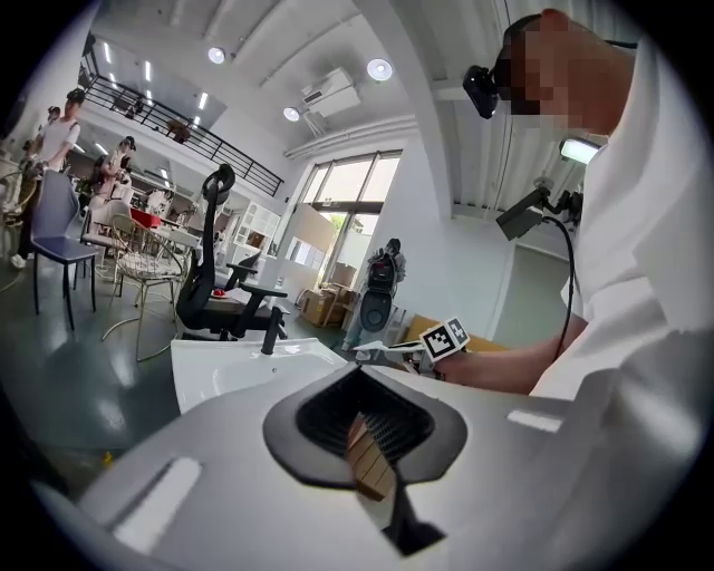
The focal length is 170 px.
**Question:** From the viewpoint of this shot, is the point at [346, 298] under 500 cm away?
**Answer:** Yes

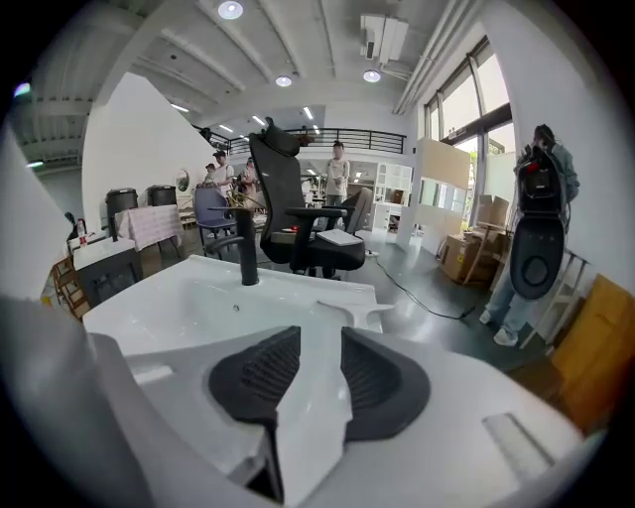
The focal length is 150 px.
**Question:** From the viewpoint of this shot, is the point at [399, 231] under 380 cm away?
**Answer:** Yes

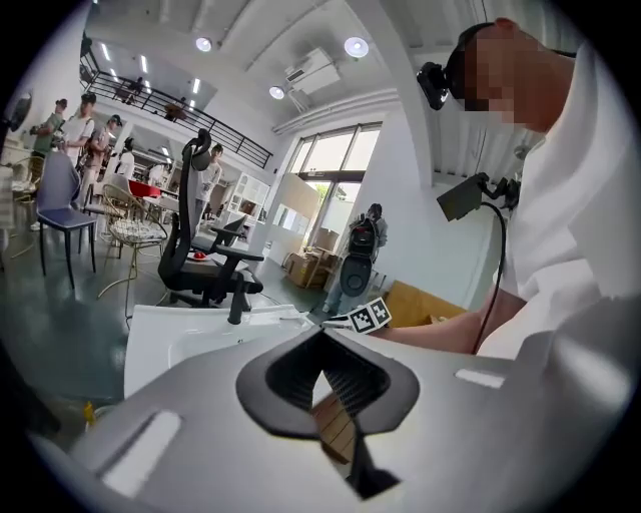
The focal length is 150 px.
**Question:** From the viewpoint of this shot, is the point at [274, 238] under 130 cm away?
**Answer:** No

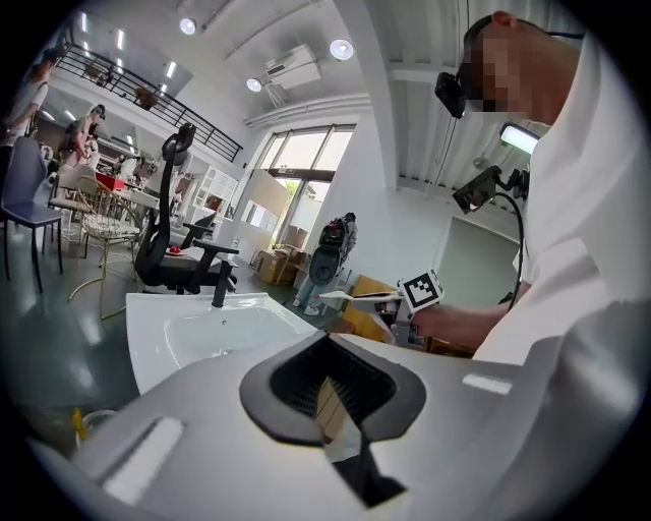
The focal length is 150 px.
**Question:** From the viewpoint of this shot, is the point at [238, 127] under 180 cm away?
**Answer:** No

